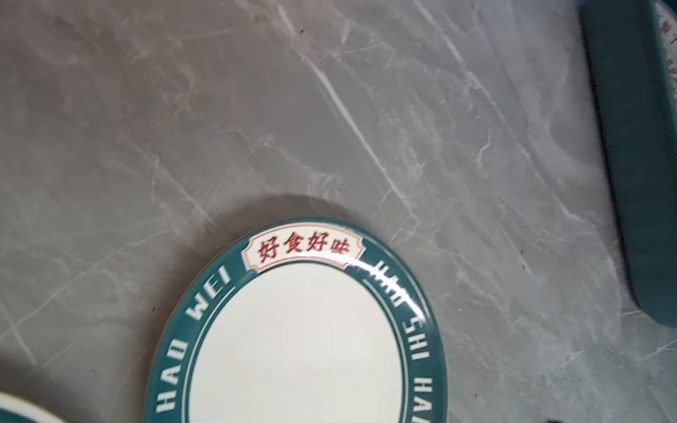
Relative to the camera, is the point at (x=670, y=348) nearer than the point at (x=21, y=291)?
No
Which is farther from the spot the photo was taken from, the point at (x=466, y=306) or the point at (x=577, y=332)?
point at (x=577, y=332)
Estimate the true distance between the point at (x=534, y=60) and the point at (x=670, y=348). Use centimetres.
29.7
depth from camera for the point at (x=534, y=60)
Use centimetres.
43.1
Less than 27 centimetres between the lens and the point at (x=670, y=30)?
No
Is the separation between the point at (x=556, y=342) and the camera under 80 centimetres?
Yes
Please estimate how far the point at (x=670, y=30) lies from the point at (x=21, y=291). Use centimetres.
63.5
The point at (x=556, y=342) from the point at (x=466, y=306), distance (centimetres)?
10.1
